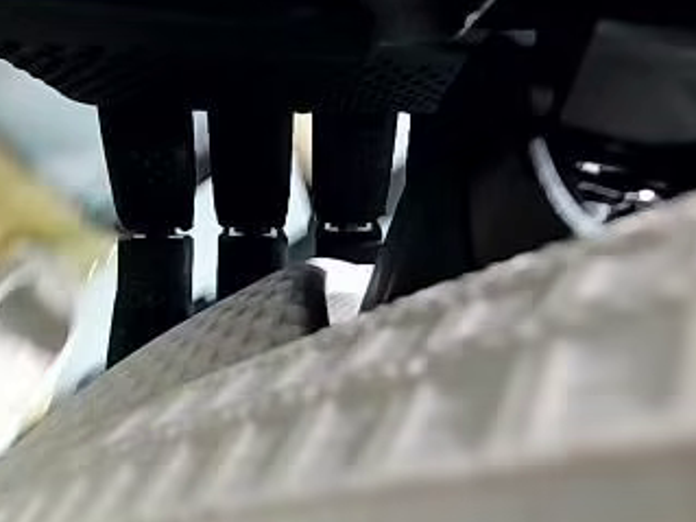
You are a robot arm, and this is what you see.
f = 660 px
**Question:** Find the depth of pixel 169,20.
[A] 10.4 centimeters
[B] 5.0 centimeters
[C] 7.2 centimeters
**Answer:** [B] 5.0 centimeters

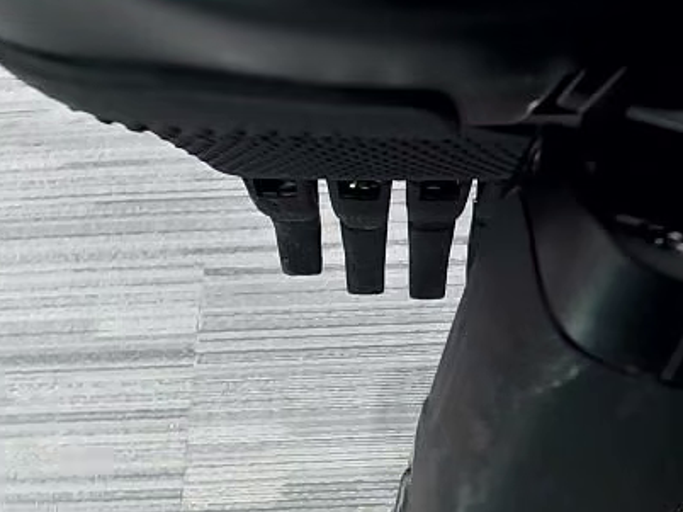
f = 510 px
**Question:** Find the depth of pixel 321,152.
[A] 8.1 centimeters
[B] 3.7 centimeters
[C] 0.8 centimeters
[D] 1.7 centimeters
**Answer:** [A] 8.1 centimeters

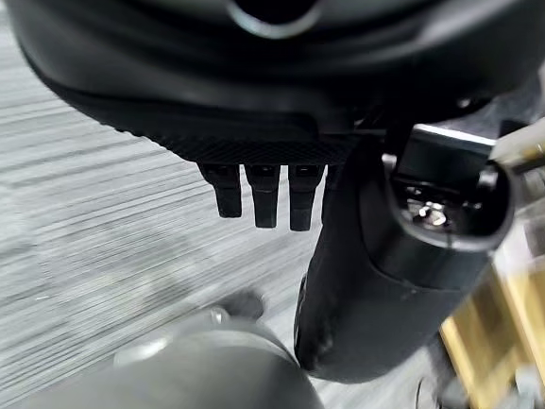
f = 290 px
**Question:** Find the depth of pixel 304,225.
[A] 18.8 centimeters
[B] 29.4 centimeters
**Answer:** [A] 18.8 centimeters

